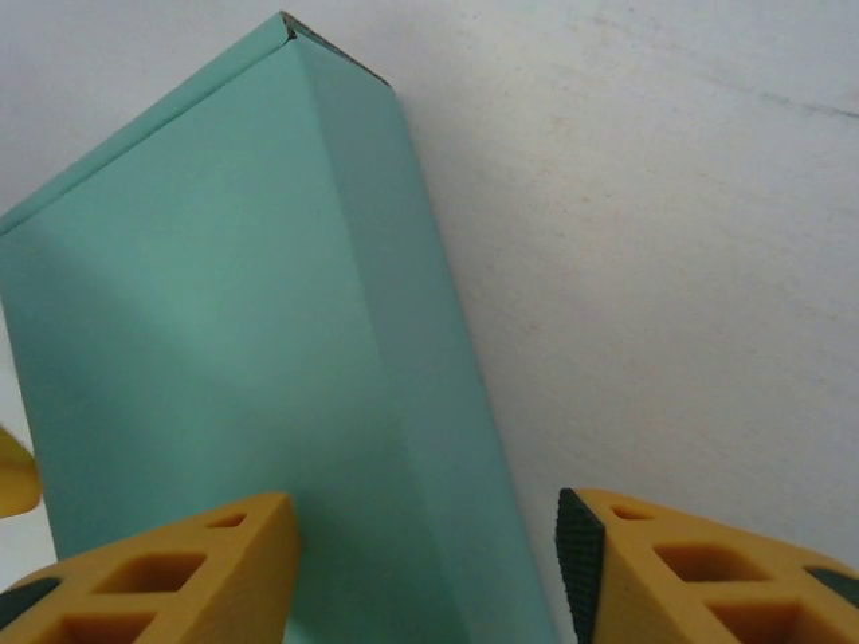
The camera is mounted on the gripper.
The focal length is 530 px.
How much approach distance remains between the fingertips and the teal-green thin corrugated-card paper box located at 234,315?
=> 2.1 cm
Looking at the image, how far left or right of the fingertips is the teal-green thin corrugated-card paper box located at 234,315?
=> 3.9 cm to the left
